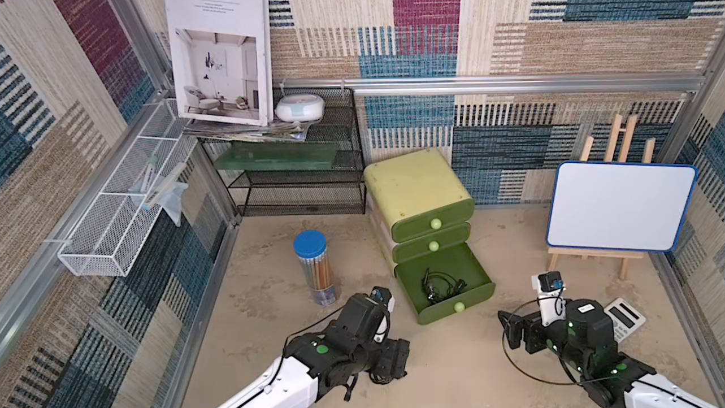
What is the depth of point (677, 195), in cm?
95.5
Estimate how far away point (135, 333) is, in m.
0.851
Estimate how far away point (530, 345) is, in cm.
76.7
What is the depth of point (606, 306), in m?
1.013
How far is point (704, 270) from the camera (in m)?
1.015
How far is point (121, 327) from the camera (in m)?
0.813
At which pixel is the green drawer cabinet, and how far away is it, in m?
(422, 212), 0.919 m
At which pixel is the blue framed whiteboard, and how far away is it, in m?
(594, 204), 0.980 m
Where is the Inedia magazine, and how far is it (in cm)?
(217, 84), 82.3 cm
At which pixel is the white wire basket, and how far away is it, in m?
(108, 236), 0.720 m
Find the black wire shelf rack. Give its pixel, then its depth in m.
(321, 173), 1.175 m
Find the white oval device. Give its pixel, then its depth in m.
(296, 107), 0.888 m
